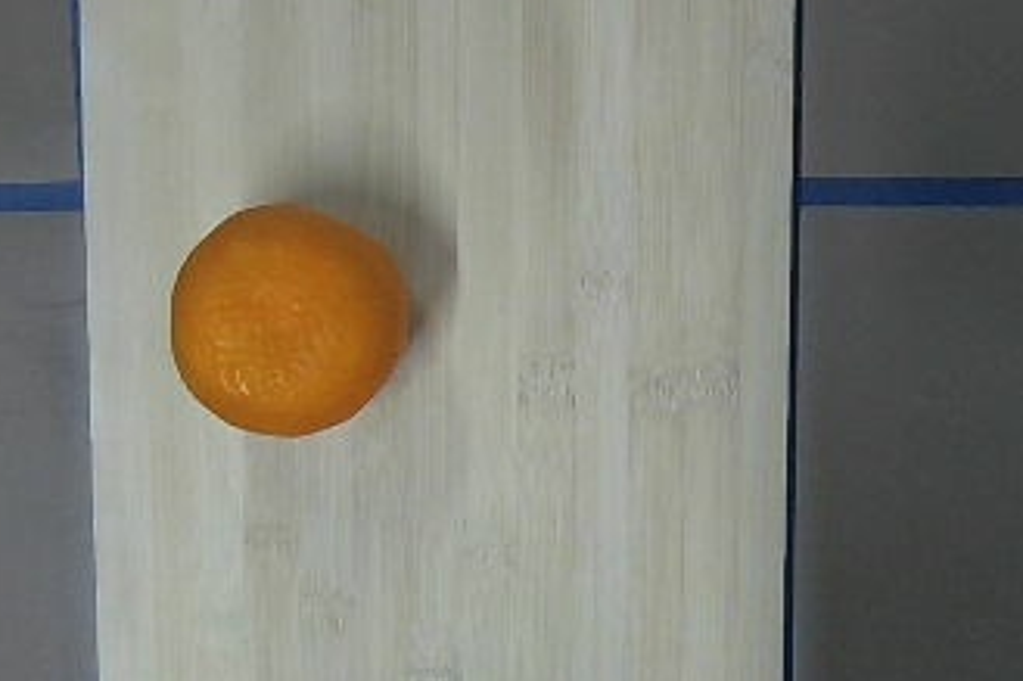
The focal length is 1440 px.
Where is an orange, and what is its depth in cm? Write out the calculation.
Pixel: (287, 315)
Edge pixels: (172, 320), (411, 320)
Size in pixels = 411 - 172 = 239 px
True size ≈ 7.1 cm
Distance from the camera = focal length * true size / size in pixels = 1440 * 7.1 / 239 = 42.8 cm
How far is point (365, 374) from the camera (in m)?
0.44
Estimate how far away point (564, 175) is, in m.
0.49
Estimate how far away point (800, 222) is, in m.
0.51
